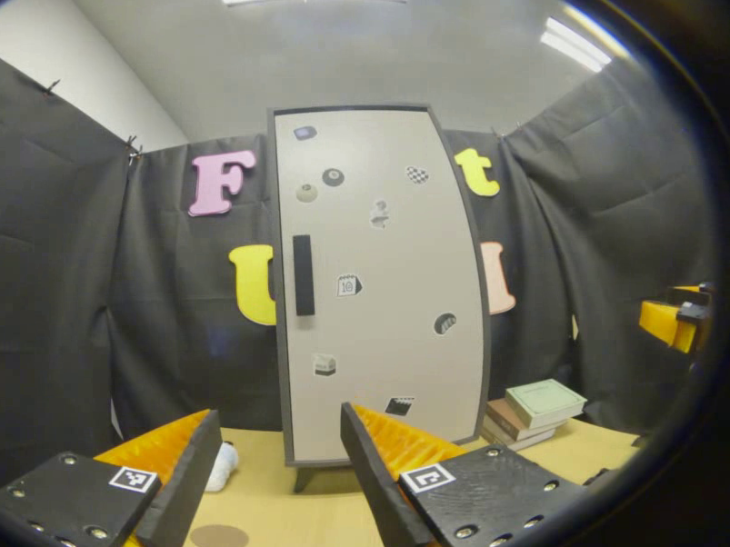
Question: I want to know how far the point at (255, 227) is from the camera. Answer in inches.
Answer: Looks like 41.5 inches.

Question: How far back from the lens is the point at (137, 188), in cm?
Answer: 99.7 centimeters.

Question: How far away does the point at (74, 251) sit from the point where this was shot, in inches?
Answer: Estimated at 25.7 inches.

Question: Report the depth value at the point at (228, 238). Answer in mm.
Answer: That's 1018 millimeters.

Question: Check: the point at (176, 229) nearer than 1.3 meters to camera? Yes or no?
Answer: Yes.

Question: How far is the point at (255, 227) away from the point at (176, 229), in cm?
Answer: Roughly 34.3 centimeters.

